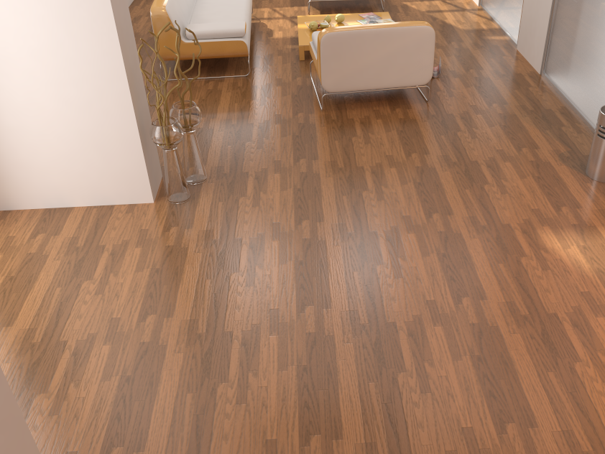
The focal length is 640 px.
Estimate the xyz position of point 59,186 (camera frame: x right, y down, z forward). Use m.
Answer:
(-1.53, -0.26, 4.09)

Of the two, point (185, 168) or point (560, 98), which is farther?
point (560, 98)

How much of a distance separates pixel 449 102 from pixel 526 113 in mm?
626

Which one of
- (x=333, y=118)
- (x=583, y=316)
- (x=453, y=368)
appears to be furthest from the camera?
(x=333, y=118)

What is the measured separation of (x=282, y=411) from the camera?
2.70 m

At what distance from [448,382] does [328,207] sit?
5.12 ft

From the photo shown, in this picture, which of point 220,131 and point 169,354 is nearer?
point 169,354

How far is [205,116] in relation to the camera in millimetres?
5260

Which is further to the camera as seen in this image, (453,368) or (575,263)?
(575,263)

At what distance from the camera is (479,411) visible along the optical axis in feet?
8.65

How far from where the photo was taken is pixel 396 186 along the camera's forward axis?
4.20 m

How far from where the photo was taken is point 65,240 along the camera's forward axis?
3857 mm

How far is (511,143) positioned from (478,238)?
4.21ft

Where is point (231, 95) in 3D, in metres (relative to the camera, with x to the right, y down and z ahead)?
(-0.62, -1.15, 5.62)

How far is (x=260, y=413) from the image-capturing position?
2693 mm

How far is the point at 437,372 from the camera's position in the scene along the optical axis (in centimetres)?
283

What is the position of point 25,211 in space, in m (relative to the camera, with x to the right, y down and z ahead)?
(-1.77, -0.10, 4.15)

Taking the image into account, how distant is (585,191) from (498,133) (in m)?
0.94

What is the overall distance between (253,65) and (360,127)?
5.75 ft

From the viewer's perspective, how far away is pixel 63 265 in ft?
12.0

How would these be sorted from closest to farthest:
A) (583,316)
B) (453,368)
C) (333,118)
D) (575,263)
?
(453,368), (583,316), (575,263), (333,118)

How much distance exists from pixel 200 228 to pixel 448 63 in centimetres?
333

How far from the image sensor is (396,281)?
3377 mm
